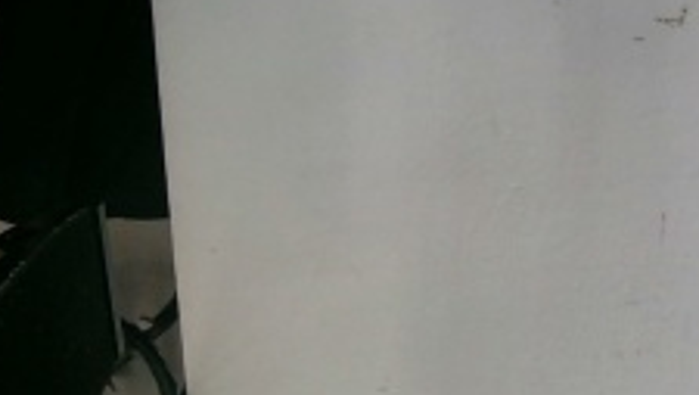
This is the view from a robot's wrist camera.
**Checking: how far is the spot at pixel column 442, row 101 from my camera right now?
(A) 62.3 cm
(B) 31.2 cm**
(B) 31.2 cm

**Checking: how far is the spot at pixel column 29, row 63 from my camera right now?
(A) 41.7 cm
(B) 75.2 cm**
(A) 41.7 cm

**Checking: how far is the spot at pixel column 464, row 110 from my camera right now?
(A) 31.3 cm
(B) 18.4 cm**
(A) 31.3 cm

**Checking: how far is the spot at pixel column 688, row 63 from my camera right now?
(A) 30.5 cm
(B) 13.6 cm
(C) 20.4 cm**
(A) 30.5 cm

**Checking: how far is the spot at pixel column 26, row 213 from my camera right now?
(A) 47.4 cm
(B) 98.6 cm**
(A) 47.4 cm

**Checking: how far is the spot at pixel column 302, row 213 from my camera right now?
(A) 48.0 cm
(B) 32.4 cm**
(B) 32.4 cm

